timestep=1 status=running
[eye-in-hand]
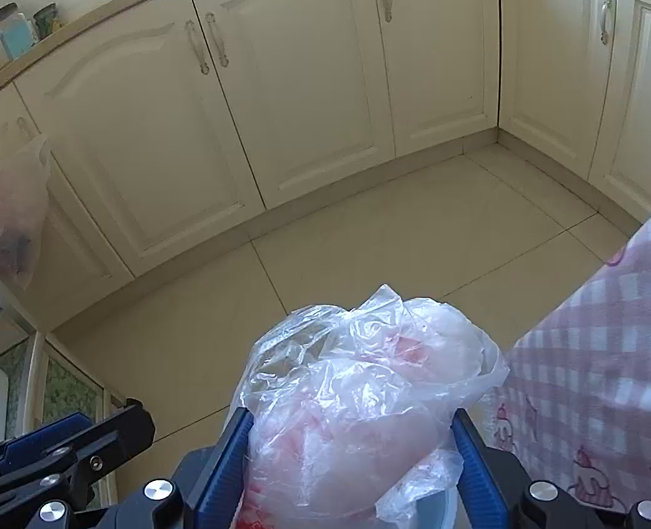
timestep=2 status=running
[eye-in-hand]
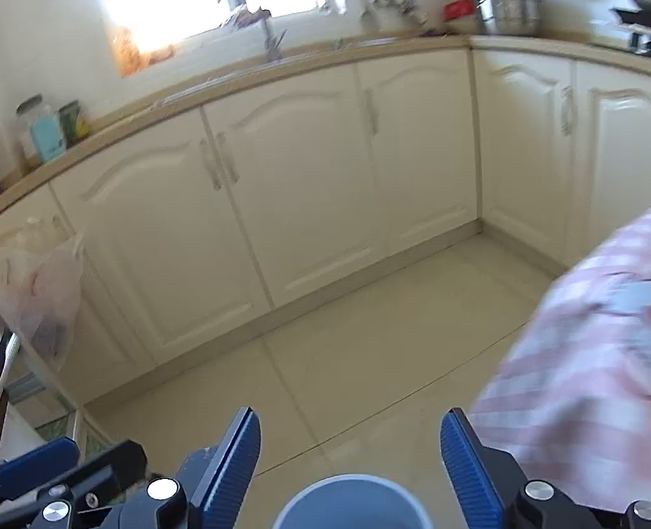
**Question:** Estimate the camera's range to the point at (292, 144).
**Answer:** 102.5cm

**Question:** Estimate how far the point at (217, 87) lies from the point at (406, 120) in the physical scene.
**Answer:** 57.3cm

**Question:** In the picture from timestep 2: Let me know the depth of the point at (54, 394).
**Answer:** 63.4cm

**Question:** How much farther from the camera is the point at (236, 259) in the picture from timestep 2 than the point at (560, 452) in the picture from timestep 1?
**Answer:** 92.0cm

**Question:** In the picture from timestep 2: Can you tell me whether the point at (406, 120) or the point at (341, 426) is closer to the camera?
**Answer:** the point at (341, 426)

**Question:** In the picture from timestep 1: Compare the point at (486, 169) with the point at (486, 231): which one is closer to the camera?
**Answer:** the point at (486, 231)

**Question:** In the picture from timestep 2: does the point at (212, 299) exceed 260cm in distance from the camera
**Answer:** no

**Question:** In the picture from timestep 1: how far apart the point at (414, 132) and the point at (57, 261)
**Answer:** 111.2cm

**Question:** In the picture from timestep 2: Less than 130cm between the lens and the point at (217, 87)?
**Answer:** yes

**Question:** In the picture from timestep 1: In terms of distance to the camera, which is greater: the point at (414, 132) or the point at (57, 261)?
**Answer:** the point at (414, 132)

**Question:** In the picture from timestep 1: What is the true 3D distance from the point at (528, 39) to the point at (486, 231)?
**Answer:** 63.3cm

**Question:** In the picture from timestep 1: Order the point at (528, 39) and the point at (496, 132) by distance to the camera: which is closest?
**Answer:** the point at (528, 39)

